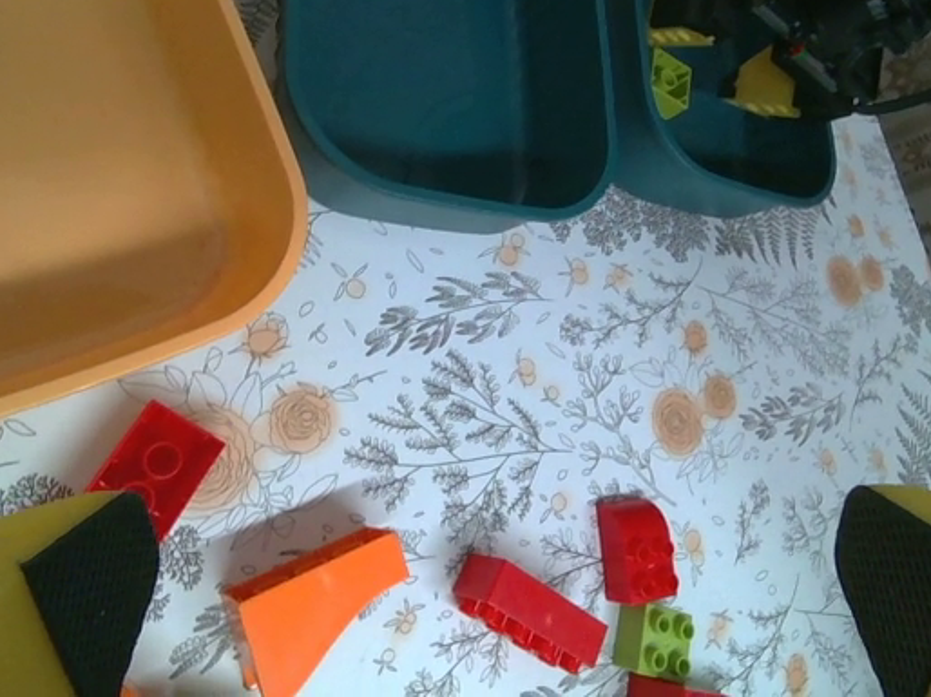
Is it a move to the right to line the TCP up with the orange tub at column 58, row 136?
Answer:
no
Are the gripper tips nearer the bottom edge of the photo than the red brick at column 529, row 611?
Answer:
no
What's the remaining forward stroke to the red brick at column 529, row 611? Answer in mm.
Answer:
135mm
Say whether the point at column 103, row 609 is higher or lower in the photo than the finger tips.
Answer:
lower
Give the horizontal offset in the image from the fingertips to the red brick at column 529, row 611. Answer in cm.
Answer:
right 1.9cm
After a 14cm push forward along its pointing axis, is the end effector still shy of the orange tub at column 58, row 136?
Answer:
yes
